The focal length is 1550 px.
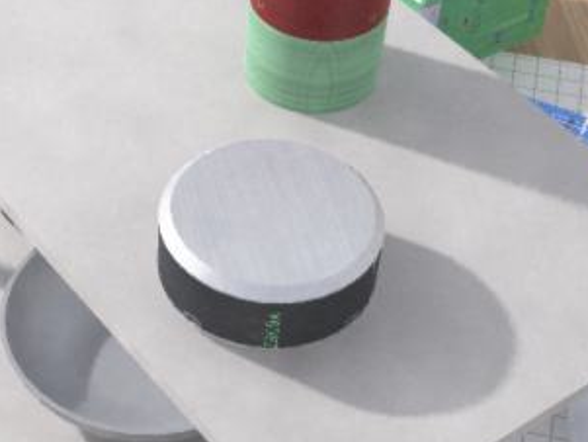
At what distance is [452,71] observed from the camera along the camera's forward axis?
0.701m

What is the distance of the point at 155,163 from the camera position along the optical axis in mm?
645

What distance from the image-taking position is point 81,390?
2.780ft

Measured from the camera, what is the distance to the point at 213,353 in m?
0.576

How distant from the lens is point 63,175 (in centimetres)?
63.6

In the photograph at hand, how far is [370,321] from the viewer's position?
594 mm
